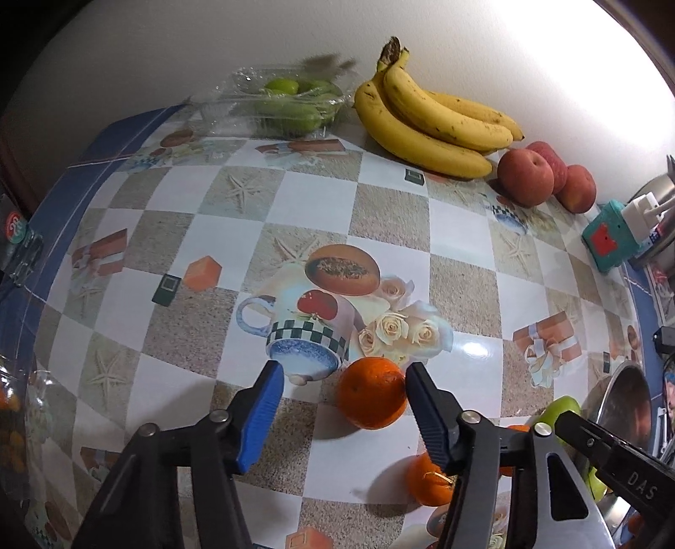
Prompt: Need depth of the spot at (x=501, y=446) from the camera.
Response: approximately 6.0 cm

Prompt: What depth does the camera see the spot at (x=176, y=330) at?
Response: approximately 15.5 cm

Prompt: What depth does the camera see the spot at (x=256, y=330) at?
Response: approximately 16.2 cm

